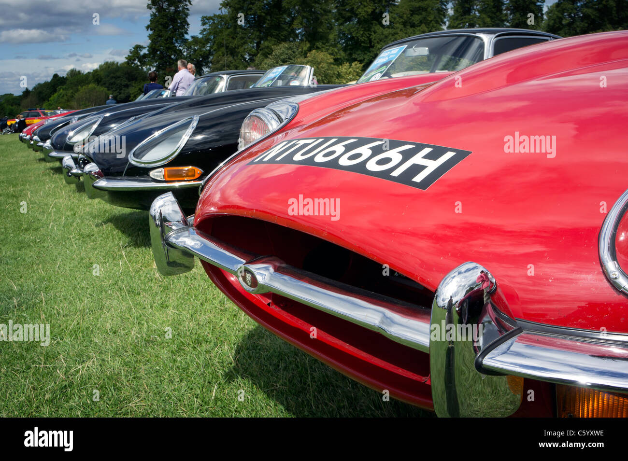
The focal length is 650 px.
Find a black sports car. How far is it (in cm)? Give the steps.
Location: (179, 142)
Opposite edges: (68, 182), (339, 86)
Span in the image = √((339 - 68)² + (182 - 86)²) = 288 px
Real span ≈ 165.4 cm
Distance from the camera = focal length · real span / span in the image = 650 · 165.4 / 288 = 373.3 cm
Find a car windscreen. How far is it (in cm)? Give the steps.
Location: (425, 56)
Opposite edges: (360, 77), (483, 45)
Span in the image = √((483 - 360)² + (77 - 45)²) = 127 px
Real span ≈ 74.1 cm
Distance from the camera = focal length · real span / span in the image = 650 · 74.1 / 127 = 379.3 cm
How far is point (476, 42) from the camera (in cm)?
370.4
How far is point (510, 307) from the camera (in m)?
1.602
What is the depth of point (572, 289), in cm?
157.1
